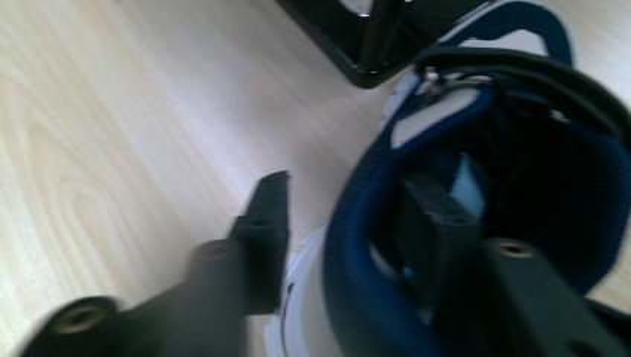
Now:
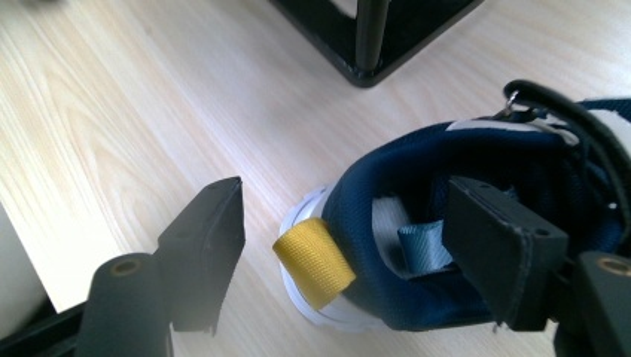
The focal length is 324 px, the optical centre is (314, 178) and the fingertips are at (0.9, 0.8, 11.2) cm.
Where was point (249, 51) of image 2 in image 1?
[238, 36]
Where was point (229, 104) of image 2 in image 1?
[210, 90]
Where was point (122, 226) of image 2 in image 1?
[55, 226]
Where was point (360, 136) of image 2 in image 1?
[359, 138]
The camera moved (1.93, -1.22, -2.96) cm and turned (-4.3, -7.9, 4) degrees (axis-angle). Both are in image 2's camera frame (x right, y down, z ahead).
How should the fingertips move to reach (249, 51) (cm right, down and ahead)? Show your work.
Same point in image 1: (238, 36)
Lens distortion: small
Corrected for the turn = (238, 36) rotated by (4.3, 7.9, -4) degrees = (271, 14)
Disparity in y = 14 − 51 = -37 px
Pixels from centre = 14 − 178 = -164 px
Depth = (focal length × move down − pixels from centre × move ahead) / disparity = (324 × (-1.22) − (-164) × (-2.96)) / (-37) = (-395.28 − 485.44) / (-37) = -880.72 / (-37) = 23.8 cm
Right of the camera = (x − centre x) × depth / focal length = (249 − 314) × 23.8 / 324 = -4.8 cm
Down from the camera = (y − centre y) × depth / focal length = (51 − 178) × 23.8 / 324 = -9.3 cm
Offset = (right, down, depth) − fingertips = (-4.8, -9.3, 23.8) − (0.9, 0.8, 11.2) = (-5.7, -10.1, 12.6) cm
Between the fingers? no
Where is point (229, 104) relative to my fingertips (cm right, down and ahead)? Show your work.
Same point in image 1: (210, 90)
Lens distortion: small
Corrected for the turn = (210, 90) rotated by (4.3, 7.9, -4) degrees = (249, 73)
Disparity in y = 73 − 104 = -31 px
Pixels from centre = 73 − 178 = -105 px
Depth = (focal length × move down − pixels from centre × move ahead) / disparity = (324 × (-1.22) − (-105) × (-2.96)) / (-31) = (-395.28 − 310.8) / (-31) = -706.08 / (-31) = 22.8 cm
Right of the camera = (x − centre x) × depth / focal length = (229 − 314) × 22.8 / 324 = -6.0 cm
Down from the camera = (y − centre y) × depth / focal length = (104 − 178) × 22.8 / 324 = -5.2 cm
Offset = (right, down, depth) − fingertips = (-6.0, -5.2, 22.8) − (0.9, 0.8, 11.2) = (-6.9, -6.0, 11.6) cm
Between the fingers? no
